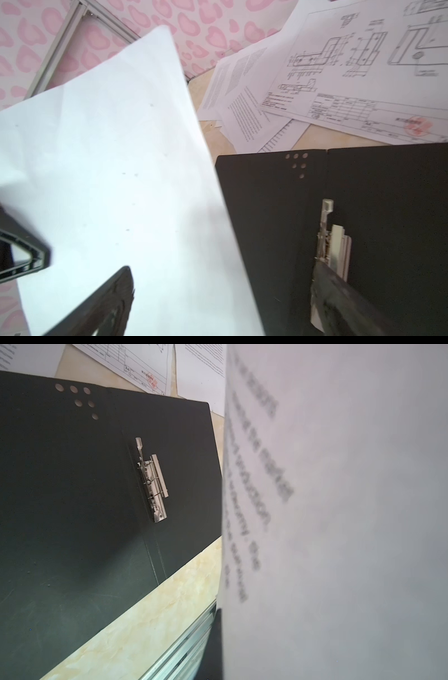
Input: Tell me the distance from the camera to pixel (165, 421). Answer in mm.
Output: 354 mm
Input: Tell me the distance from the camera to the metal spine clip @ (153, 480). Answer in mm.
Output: 332 mm
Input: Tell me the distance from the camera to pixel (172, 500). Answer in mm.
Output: 367 mm
